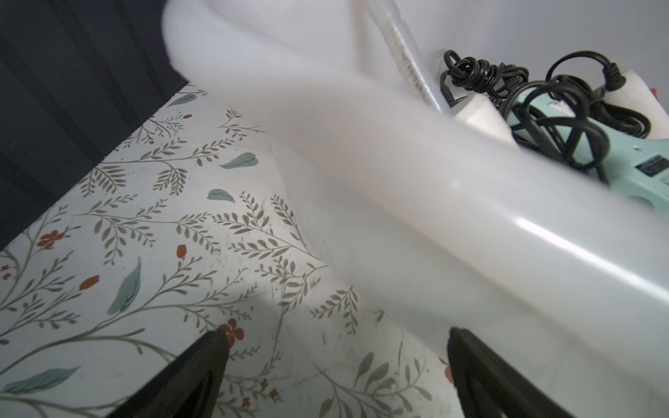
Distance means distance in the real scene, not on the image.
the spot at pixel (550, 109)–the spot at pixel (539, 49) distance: 129 millimetres
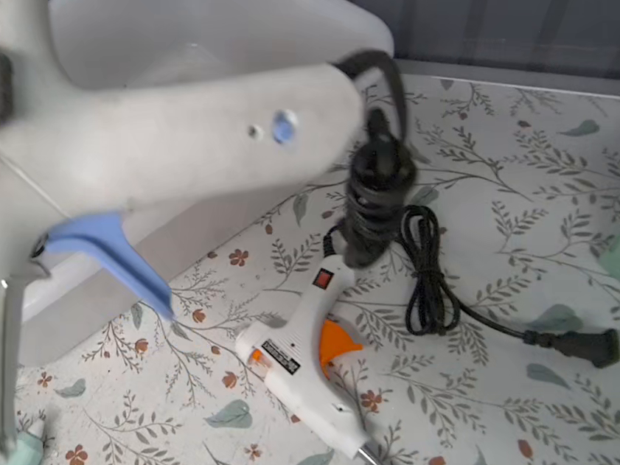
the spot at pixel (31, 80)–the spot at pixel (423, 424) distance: 332 millimetres
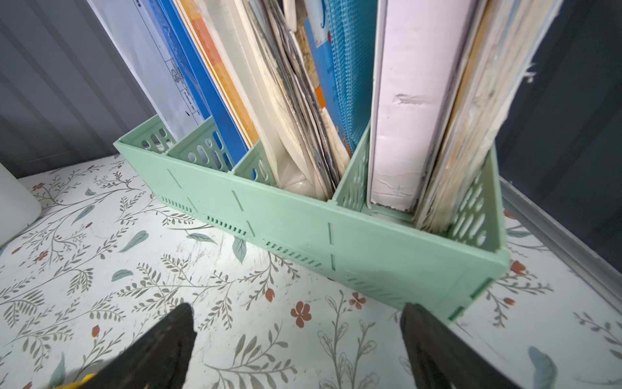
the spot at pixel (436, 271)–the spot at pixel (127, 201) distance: 369 millimetres
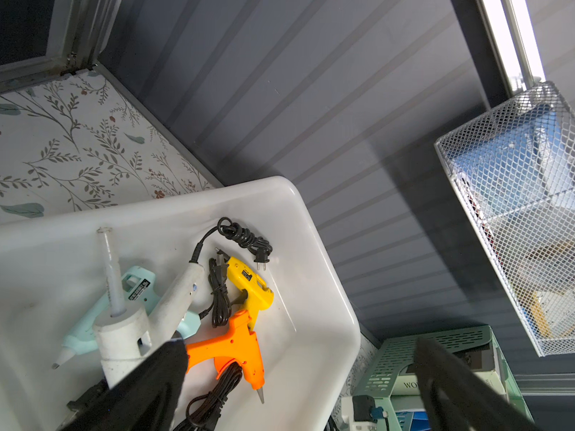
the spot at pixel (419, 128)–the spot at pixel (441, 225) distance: 188 millimetres
